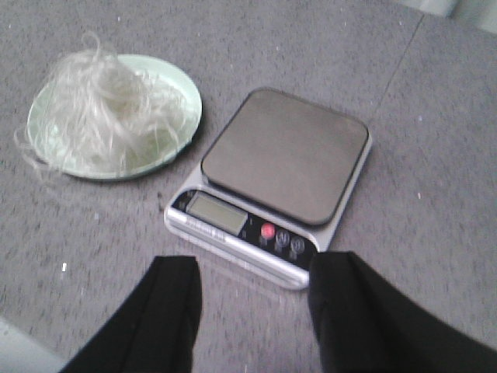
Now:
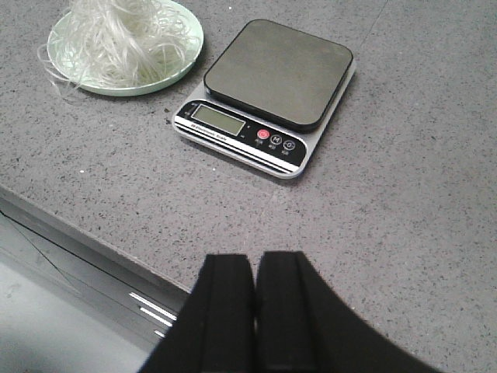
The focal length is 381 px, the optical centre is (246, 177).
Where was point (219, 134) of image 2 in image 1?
[217, 234]
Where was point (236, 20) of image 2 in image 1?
[238, 81]
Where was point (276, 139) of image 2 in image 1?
[282, 239]
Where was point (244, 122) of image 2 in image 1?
[246, 217]
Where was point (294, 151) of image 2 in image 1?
[304, 254]
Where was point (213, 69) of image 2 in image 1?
[212, 152]
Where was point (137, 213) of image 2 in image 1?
hidden
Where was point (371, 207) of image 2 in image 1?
hidden
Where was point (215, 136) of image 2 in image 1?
[212, 236]
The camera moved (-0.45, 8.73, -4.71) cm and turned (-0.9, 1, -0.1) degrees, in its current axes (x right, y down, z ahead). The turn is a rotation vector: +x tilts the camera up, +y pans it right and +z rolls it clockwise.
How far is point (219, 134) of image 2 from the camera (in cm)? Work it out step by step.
Same point in image 1: (217, 234)
Lens distortion: small
Corrected for the turn = (217, 234) rotated by (0.9, -1, 0.1) degrees = (210, 228)
Disparity in y = 228 − 134 = 94 px
Pixels from centre = 228 − 177 = 51 px
Depth = (focal length × move down − pixels from centre × move ahead) / disparity = (381 × 8.73 − 51 × (-4.71)) / 94 = (3326.13 − (-240.21)) / 94 = 3566.34 / 94 = 37.9 cm
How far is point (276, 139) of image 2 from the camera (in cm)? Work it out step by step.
Same point in image 1: (282, 239)
Lens distortion: small
Corrected for the turn = (282, 239) rotated by (0.9, -1, 0.1) degrees = (275, 233)
Disparity in y = 233 − 139 = 94 px
Pixels from centre = 233 − 177 = 56 px
Depth = (focal length × move down − pixels from centre × move ahead) / disparity = (381 × 8.73 − 56 × (-4.71)) / 94 = (3326.13 − (-263.76)) / 94 = 3589.89 / 94 = 38.2 cm
